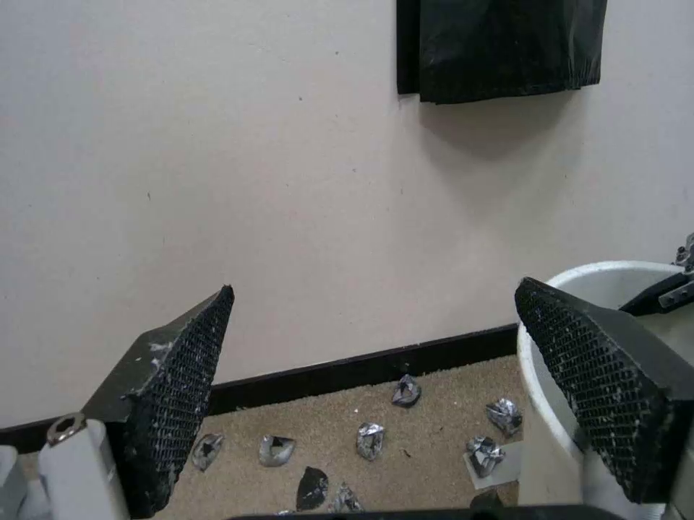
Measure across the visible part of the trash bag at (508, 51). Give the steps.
Actual span: about 29.4 cm
Opposite edges: (397, 51), (601, 51)
Apparent span = 601 - 397 = 204 px
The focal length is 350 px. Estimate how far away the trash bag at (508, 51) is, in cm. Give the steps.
Distance from the camera = focal length * actual span / apparent span = 350 * 29.4 / 204 = 50.4 cm
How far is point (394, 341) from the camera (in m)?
0.695
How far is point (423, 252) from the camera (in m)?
0.636
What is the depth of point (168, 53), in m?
0.499
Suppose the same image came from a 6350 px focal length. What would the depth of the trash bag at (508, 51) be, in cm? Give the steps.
Distance from the camera = focal length * actual span / apparent span = 6350 * 29.4 / 204 = 915.1 cm
